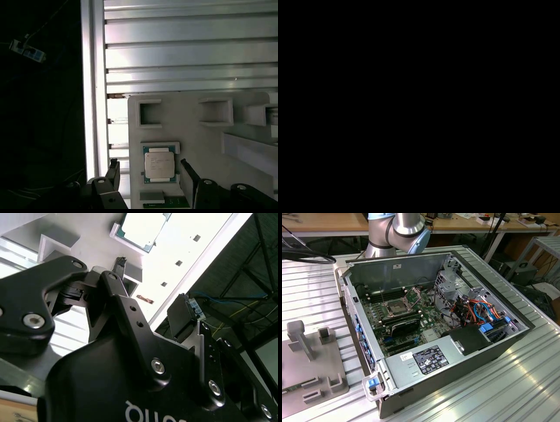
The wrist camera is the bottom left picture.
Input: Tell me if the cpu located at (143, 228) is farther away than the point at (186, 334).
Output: Yes
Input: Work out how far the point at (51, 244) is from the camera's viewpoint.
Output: 21.5 centimetres from the camera.
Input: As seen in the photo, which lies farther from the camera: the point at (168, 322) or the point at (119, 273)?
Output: I'd go with the point at (168, 322).
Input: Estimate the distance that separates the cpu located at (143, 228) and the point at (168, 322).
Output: Best guess: 124.5 centimetres.
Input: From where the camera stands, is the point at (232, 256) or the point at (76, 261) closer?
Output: It's the point at (76, 261).
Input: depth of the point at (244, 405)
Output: Somewhere near 9.0 centimetres.
